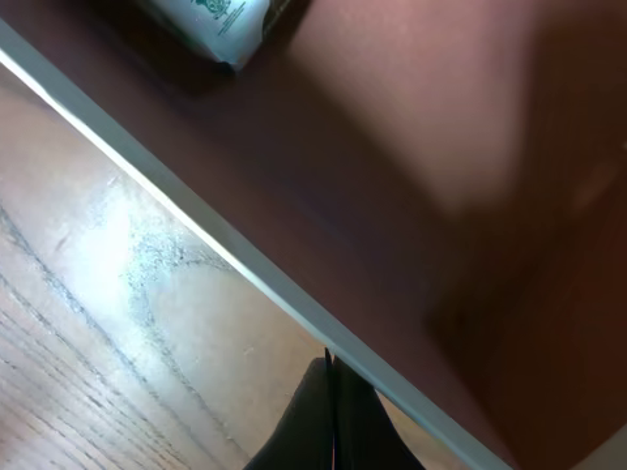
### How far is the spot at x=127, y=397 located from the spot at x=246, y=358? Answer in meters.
The distance is about 0.053 metres.

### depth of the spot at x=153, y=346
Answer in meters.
The spot at x=153, y=346 sits about 0.175 metres away.

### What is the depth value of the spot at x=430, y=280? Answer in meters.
About 0.166 metres from the camera.

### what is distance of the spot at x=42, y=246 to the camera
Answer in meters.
The camera is 0.166 metres from the spot at x=42, y=246.

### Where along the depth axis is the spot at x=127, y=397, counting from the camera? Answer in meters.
Somewhere near 0.180 metres.

